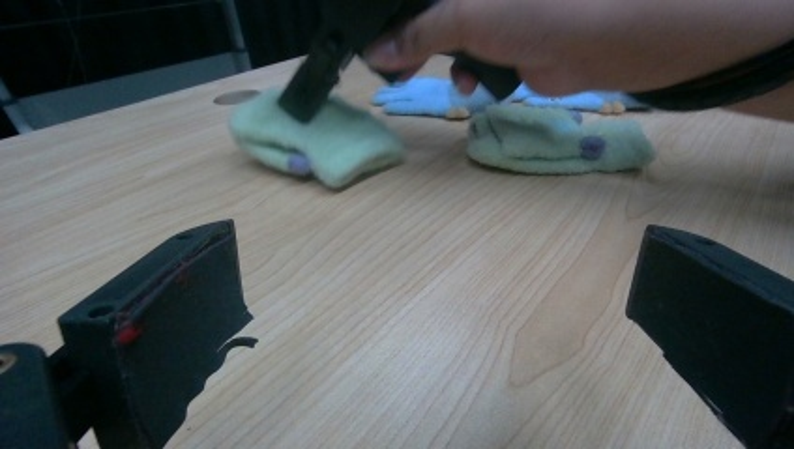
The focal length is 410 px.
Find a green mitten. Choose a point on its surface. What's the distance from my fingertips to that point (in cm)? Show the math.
Where the fingertips would meet: pixel (431, 251), depth ~ 11.4 cm
Green mitten: pixel (339, 146), depth ~ 26.1 cm
Ahead = object depth - fingertip depth = 26.1 - 11.4 = 14.7 cm
Right of the fingertips ~ -4.6 cm
Down from the fingertips ~ -5.8 cm
Straight-line distance = sqrt(ahead**2 + right**2 + down**2) = sqrt(14.7**2 + (-4.6)**2 + (-5.8)**2) = 16.5 cm
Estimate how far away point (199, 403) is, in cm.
14.3
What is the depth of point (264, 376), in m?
0.151
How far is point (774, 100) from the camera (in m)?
0.190
